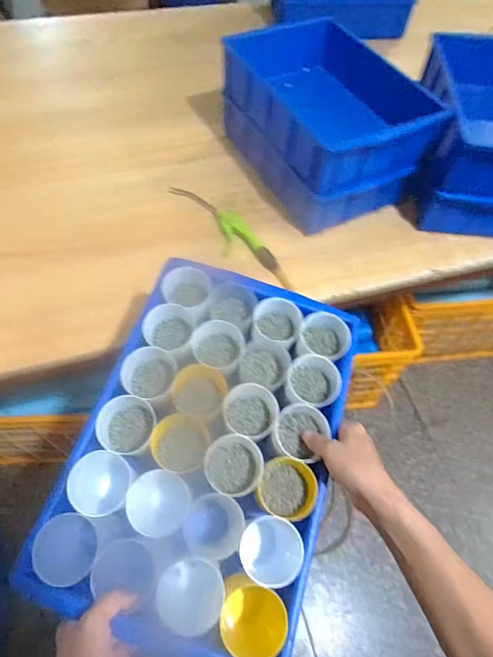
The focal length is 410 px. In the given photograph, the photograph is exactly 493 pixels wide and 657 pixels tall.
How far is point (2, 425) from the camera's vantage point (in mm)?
1089

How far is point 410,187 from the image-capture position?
837 mm

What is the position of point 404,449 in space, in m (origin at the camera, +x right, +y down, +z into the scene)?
(0.519, 0.396, 1.357)

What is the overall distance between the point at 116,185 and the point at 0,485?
1.015 metres

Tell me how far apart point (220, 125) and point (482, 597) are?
3.269ft

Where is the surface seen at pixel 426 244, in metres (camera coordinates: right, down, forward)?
(0.366, -0.170, 0.841)

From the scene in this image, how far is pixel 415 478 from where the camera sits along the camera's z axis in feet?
4.340

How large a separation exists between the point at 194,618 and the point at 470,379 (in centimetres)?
136.4

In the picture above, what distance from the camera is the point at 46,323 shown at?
31.85 inches

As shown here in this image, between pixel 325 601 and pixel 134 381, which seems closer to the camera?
pixel 134 381

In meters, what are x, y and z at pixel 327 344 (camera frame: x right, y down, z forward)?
(0.110, 0.022, 0.564)

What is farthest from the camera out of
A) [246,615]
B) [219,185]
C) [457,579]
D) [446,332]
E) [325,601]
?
[446,332]

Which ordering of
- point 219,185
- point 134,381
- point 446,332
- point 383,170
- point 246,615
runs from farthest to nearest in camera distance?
1. point 446,332
2. point 219,185
3. point 383,170
4. point 134,381
5. point 246,615

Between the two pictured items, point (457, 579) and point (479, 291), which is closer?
point (457, 579)

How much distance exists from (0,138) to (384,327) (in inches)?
47.08

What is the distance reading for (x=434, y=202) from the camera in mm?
826

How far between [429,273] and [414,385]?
773mm

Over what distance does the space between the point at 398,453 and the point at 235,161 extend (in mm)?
1032

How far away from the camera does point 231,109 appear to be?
902 millimetres

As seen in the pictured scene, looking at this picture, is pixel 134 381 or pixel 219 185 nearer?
pixel 134 381

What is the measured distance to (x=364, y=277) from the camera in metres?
0.783

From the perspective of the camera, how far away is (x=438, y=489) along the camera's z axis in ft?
4.282

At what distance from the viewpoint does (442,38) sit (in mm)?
845
